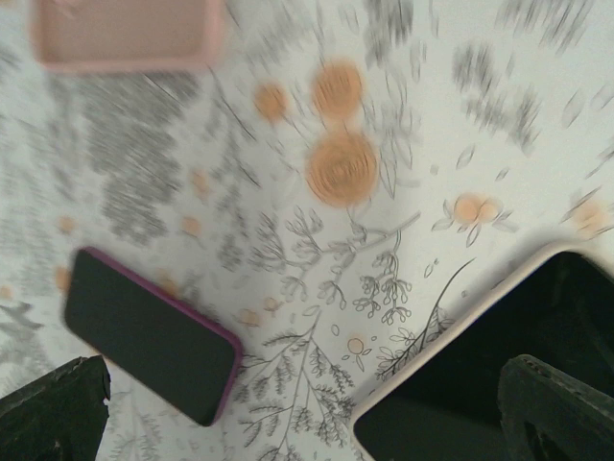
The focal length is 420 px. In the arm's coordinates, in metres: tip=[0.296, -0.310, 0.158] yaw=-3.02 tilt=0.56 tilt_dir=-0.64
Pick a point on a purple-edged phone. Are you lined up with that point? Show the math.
Purple-edged phone: at (151, 336)
Going straight down, the gripper lands at: (408, 281)
Error right in the image ≈ -0.169 m
Error up in the image ≈ -0.048 m
Image right, in the arm's axes = (cos(yaw), sin(yaw)) = (cos(-3.02), sin(-3.02)) = (-0.993, -0.121)
Image up, in the arm's axes = (-sin(yaw), cos(yaw)) = (0.121, -0.993)
Move = error right × image right + error up × image up = -0.169 × (-0.993, -0.121) + (-0.048) × (0.121, -0.993) = (0.162, 0.068) m
Goal = tip + move = (0.296, -0.310) + (0.162, 0.068) = (0.458, -0.242) m
Distance to move = √(0.162² + 0.068²) = 0.176 m
Lined up (within 0.02 m)? 0.176 ≥ 0.02, so no
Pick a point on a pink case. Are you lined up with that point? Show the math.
Pink case: at (127, 34)
Going straight down, the gripper lands at: (408, 281)
Error right in the image ≈ -0.170 m
Error up in the image ≈ 0.149 m
Image right, in the arm's axes = (cos(yaw), sin(yaw)) = (cos(-3.02), sin(-3.02)) = (-0.993, -0.121)
Image up, in the arm's axes = (-sin(yaw), cos(yaw)) = (0.121, -0.993)
Move = error right × image right + error up × image up = -0.170 × (-0.993, -0.121) + 0.149 × (0.121, -0.993) = (0.187, -0.127) m
Goal = tip + move = (0.296, -0.310) + (0.187, -0.127) = (0.483, -0.437) m
Distance to move = √(0.187² + (-0.127)²) = 0.226 m
Lined up (within 0.02 m)? 0.226 ≥ 0.02, so no
